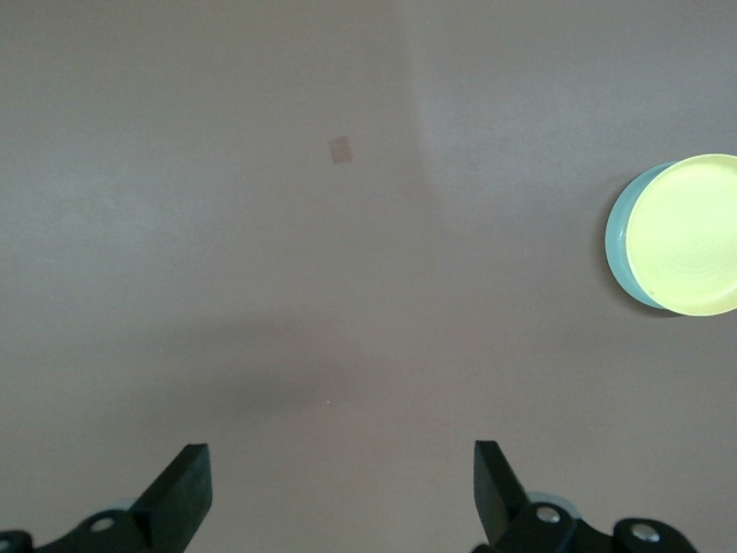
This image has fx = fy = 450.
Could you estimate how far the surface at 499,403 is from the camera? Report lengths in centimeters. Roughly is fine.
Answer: 57 cm
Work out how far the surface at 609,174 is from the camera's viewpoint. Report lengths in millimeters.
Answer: 535 mm
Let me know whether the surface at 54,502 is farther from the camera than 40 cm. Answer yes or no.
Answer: Yes
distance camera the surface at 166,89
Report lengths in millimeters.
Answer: 535 mm
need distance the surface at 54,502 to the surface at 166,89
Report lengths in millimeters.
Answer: 571 mm
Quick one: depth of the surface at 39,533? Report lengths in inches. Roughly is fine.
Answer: 24 in
